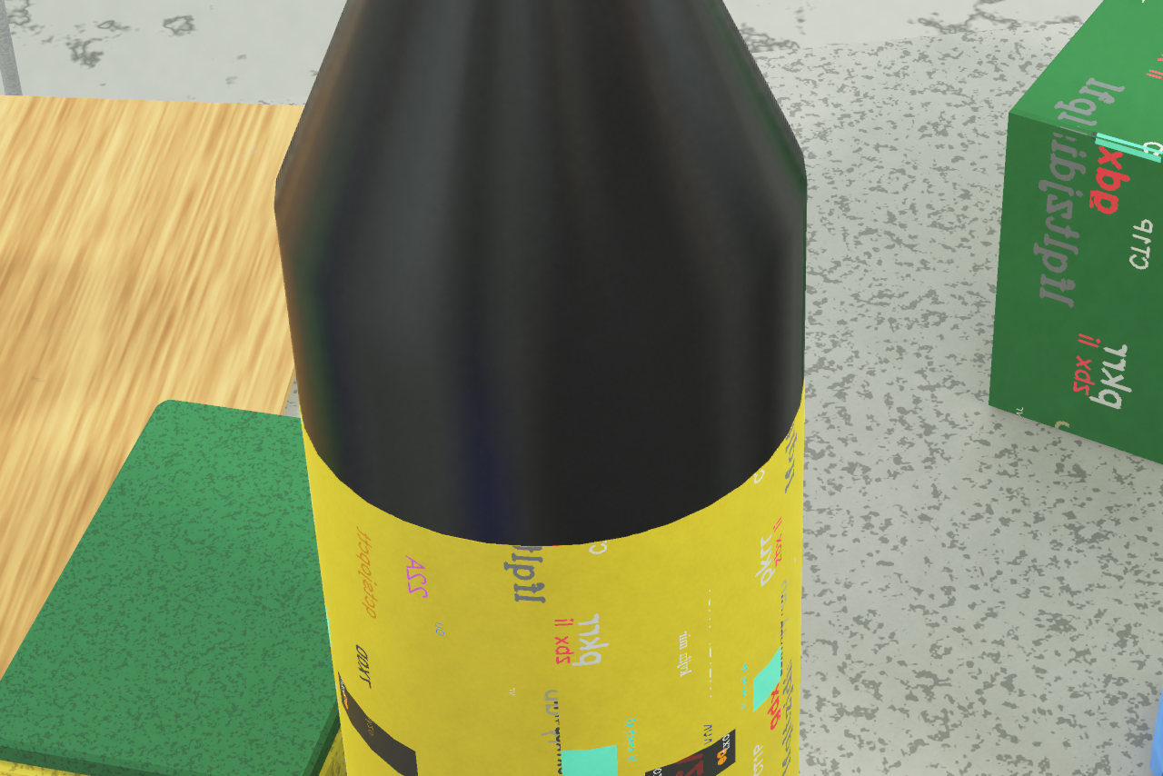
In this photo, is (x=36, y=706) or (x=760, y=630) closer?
(x=760, y=630)

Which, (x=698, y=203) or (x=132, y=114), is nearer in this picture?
(x=698, y=203)

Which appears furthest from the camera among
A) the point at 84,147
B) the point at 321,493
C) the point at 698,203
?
the point at 84,147

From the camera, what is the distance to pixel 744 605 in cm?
43.2

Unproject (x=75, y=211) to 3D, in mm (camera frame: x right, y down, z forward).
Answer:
(-126, -44, 725)

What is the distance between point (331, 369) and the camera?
0.406 meters

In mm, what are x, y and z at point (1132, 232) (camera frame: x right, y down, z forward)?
(115, -33, 607)

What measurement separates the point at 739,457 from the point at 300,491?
192 millimetres

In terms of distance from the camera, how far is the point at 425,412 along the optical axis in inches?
15.62

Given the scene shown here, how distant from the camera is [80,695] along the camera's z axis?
0.545 metres

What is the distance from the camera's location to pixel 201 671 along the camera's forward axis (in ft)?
1.800

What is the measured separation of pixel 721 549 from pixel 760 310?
0.040 metres

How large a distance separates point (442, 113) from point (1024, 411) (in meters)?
0.301

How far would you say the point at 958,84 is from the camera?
75.8 cm

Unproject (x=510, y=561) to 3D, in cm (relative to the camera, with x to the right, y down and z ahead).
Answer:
(-1.0, 2.4, 41.0)

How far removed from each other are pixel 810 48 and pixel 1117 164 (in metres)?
0.187

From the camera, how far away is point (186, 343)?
682 millimetres

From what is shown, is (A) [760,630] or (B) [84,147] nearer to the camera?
(A) [760,630]

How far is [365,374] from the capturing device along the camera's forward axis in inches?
15.72

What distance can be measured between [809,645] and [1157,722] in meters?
0.074

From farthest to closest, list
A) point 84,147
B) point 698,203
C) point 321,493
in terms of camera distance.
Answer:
point 84,147 > point 321,493 > point 698,203

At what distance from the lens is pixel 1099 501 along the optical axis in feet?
2.075

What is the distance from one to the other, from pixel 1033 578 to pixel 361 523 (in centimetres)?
23.3
